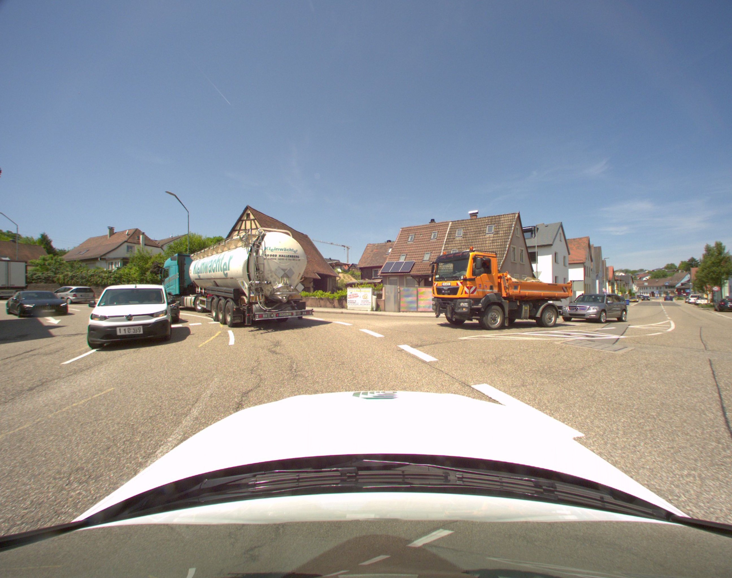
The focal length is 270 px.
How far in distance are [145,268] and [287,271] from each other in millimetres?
25805

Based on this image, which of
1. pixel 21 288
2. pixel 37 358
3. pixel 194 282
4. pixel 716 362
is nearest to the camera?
pixel 716 362

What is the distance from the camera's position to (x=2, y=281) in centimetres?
2703

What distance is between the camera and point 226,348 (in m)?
7.41

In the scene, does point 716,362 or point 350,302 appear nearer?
point 716,362

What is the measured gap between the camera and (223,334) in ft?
31.6

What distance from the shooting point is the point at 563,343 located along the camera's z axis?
766cm

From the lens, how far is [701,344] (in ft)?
26.9

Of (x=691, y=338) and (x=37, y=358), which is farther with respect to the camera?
(x=691, y=338)

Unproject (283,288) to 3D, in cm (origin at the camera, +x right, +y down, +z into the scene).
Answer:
(-315, 3, 981)

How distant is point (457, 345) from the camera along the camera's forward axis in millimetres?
7024

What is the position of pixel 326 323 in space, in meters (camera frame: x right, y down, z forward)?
(-1.88, 1.54, 11.67)

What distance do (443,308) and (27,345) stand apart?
13.8 meters

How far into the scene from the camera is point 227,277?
1139 centimetres

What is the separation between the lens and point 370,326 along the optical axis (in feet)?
35.6

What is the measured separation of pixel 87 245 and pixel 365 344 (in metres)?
66.3

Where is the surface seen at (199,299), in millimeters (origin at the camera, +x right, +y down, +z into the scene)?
(-10781, 757, 17191)

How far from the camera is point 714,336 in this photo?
33.4 feet

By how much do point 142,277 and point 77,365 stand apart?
88.6ft

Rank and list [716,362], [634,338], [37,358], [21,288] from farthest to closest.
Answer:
[21,288]
[634,338]
[37,358]
[716,362]

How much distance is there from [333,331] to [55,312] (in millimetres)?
18468

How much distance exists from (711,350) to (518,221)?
18466 mm

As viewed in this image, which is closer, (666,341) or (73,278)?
(666,341)
